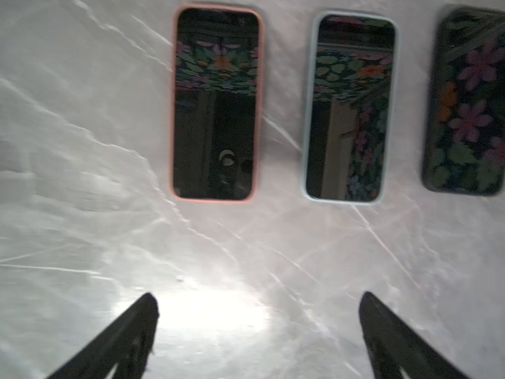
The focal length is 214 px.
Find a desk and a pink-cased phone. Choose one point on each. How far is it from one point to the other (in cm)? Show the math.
Desk: at (35, 195), depth ≈ 18.4 cm
Pink-cased phone: at (216, 104), depth ≈ 18.0 cm
Gap in the image plane ≈ 17.2 cm
Depth gap = 18.4 − 18.0 = 0.4 cm
Straight-line distance = √(gap in the image plane² + depth gap²) = √(17.2² + 0.4²) = 17.2 cm
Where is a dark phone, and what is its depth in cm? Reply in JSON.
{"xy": [473, 102], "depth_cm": 18.5}
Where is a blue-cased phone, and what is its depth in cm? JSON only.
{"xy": [350, 108], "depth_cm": 18.3}
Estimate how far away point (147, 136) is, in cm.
18.6
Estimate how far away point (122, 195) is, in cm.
18.7
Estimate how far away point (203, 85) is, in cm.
17.9
